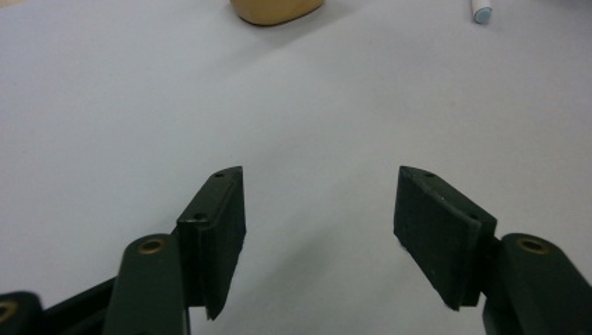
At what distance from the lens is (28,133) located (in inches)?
7.16

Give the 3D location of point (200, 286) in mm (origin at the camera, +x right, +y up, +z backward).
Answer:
(-22, -28, -71)

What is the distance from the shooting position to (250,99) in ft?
0.638

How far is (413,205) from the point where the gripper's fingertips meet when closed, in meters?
0.035

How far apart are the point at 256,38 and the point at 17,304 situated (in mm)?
217

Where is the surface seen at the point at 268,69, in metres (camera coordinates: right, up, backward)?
(-0.019, 0.069, -0.211)

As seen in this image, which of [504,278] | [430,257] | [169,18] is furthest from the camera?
[169,18]

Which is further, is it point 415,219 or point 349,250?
point 349,250

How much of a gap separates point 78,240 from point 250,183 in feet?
0.281

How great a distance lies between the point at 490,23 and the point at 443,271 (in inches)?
9.52

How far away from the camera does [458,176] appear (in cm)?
15.9

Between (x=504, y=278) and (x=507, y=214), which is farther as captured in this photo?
(x=507, y=214)

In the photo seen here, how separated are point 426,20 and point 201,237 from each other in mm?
252

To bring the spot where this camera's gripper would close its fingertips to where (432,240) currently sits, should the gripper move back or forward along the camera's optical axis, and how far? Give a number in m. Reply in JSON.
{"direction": "back", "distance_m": 0.031}

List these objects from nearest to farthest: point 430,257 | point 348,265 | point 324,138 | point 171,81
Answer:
point 430,257
point 348,265
point 324,138
point 171,81

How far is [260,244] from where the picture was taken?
0.141m

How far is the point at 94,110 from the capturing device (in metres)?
0.192

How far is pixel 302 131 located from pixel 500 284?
12.9 cm

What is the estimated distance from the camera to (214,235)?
0.069 meters

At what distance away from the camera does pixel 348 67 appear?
210 millimetres

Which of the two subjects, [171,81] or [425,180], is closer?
[425,180]

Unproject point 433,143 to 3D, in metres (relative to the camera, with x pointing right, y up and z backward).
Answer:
(0.078, 0.014, -0.172)

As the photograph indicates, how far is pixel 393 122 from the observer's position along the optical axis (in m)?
0.181

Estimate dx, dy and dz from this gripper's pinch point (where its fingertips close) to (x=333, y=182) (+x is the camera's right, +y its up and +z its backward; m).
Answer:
(0.010, 0.000, -0.045)

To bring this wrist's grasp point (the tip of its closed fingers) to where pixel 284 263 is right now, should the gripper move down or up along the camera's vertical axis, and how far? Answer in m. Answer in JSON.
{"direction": "down", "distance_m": 0.035}

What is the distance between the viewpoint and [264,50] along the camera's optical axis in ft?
0.729

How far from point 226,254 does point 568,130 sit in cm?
20.6
